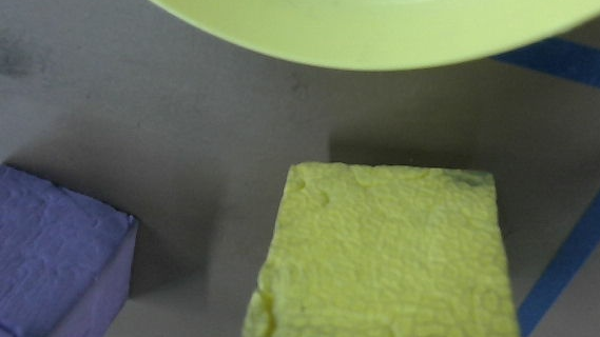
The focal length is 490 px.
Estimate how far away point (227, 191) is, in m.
0.177
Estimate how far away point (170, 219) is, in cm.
19.0
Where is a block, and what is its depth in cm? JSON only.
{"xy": [383, 300], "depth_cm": 11.6}
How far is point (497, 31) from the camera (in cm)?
11.1
